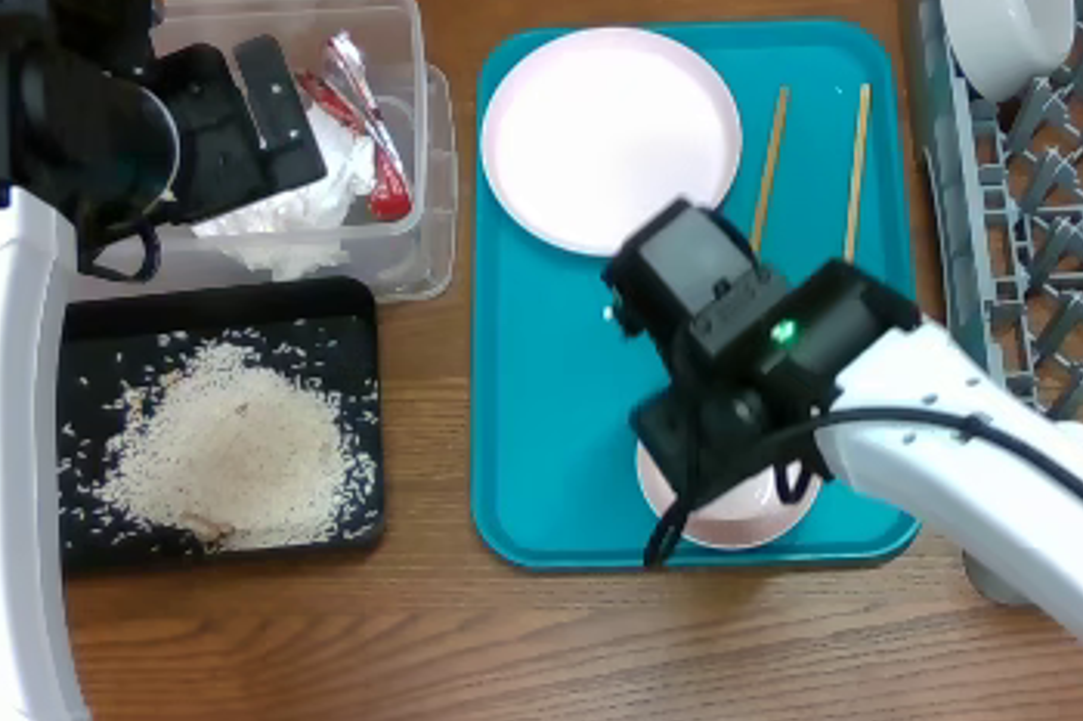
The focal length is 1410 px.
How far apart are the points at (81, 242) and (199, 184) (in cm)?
5.8
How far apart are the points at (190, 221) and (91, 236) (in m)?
0.042
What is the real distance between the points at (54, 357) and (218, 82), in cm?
19.3
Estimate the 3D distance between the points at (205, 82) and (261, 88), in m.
0.027
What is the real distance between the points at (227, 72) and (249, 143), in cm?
3.3
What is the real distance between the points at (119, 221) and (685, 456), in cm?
30.0
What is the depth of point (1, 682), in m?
0.403
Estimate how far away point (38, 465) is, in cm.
44.1
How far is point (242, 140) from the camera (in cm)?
60.9
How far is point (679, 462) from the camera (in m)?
0.745
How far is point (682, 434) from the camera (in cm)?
74.7
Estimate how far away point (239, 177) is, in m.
0.610
